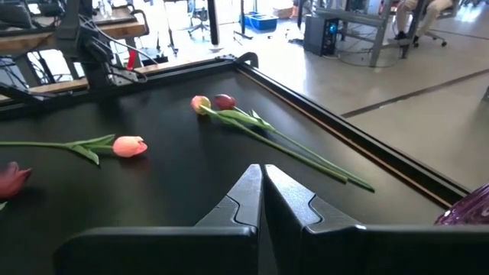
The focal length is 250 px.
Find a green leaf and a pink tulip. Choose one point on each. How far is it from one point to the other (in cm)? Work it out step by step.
Green leaf: pixel (77, 148), depth ≈ 40.7 cm
Pink tulip: pixel (130, 145), depth ≈ 38.0 cm
Gap in the image plane ≈ 10.1 cm
Depth gap = 40.7 − 38.0 = 2.7 cm
Straight-line distance = √(gap in the image plane² + depth gap²) = √(10.1² + 2.7²) = 10.5 cm
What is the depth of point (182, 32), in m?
4.24
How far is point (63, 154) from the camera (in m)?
0.41
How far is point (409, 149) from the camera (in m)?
1.66
